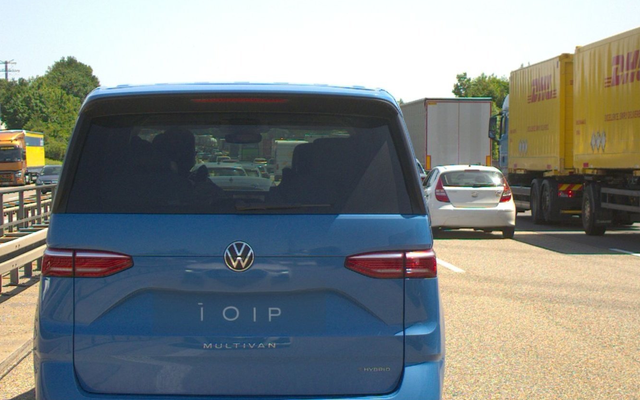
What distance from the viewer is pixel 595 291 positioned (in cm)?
1988

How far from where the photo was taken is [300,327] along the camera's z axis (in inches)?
278

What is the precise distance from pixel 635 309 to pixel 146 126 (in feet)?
37.0

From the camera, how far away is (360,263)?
23.2ft

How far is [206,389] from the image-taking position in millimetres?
7068

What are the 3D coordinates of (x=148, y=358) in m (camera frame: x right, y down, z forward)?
(-0.74, 0.68, 7.05)

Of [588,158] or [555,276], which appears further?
[588,158]

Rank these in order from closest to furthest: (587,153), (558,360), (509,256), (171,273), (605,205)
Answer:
(171,273) < (558,360) < (509,256) < (605,205) < (587,153)

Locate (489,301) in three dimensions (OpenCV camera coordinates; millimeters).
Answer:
(1896, 1125, 18434)

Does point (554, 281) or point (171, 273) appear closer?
point (171, 273)

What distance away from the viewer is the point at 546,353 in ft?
43.6

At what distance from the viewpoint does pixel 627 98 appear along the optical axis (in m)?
32.1

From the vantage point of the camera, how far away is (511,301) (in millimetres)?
18397

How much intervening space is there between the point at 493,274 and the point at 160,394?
1588 cm

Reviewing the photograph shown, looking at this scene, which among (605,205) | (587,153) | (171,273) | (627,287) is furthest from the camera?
(587,153)

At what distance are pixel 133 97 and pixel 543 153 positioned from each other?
115ft

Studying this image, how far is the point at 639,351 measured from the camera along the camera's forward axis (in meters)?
13.6

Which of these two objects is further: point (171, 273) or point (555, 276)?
point (555, 276)

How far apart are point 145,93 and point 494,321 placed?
901 centimetres

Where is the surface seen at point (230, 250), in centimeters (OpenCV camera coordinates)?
(-38, 22, 705)

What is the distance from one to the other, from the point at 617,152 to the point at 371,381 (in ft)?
87.4

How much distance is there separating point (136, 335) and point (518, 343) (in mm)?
7395

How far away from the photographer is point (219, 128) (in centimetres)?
712
